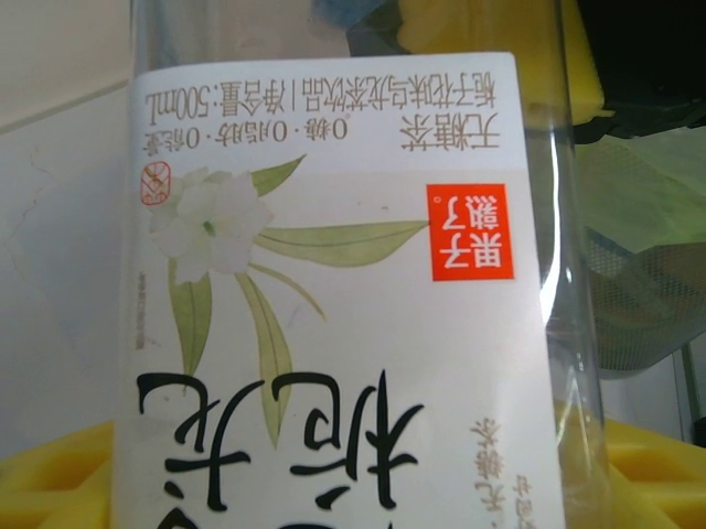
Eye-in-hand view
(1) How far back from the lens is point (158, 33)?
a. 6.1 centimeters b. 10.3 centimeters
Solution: a. 6.1 centimeters
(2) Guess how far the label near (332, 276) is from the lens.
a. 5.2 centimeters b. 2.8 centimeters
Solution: a. 5.2 centimeters
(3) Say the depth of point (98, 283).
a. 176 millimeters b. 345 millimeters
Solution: b. 345 millimeters
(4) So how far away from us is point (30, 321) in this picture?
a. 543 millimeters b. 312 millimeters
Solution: b. 312 millimeters
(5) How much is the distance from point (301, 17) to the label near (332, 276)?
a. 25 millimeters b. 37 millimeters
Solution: b. 37 millimeters
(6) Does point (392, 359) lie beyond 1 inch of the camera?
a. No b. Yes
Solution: b. Yes
